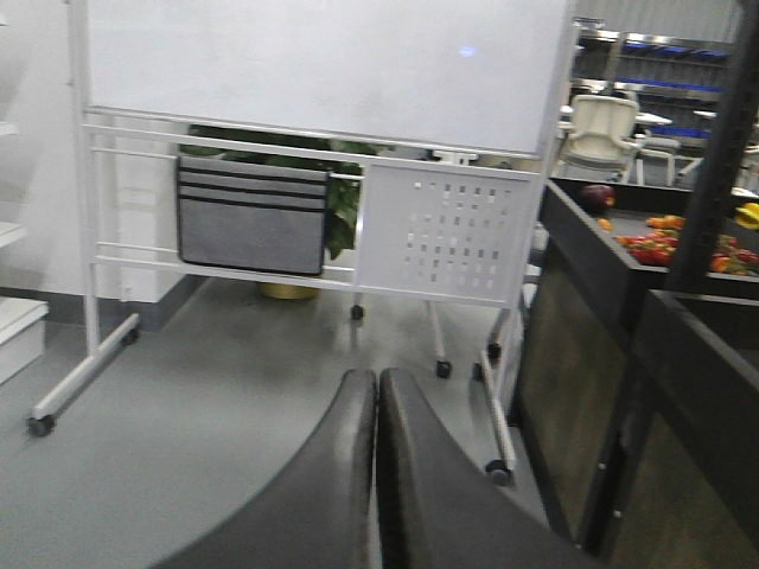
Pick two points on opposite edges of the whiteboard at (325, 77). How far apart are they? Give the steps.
Actual size ≈ 118.1 cm
Endpoints: (88, 77), (563, 77)
Size in pixels = 563 − 88 = 475 px
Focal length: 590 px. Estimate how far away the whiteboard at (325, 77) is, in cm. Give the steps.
Distance = focal length × actual size / size in pixels = 590 × 118.1 / 475 = 146.7 cm
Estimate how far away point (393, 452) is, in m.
0.089
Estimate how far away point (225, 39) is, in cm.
144.1
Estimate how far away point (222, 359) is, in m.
1.982
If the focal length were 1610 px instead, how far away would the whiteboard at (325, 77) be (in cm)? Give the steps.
Distance = focal length × actual size / size in pixels = 1610 × 118.1 / 475 = 400.3 cm
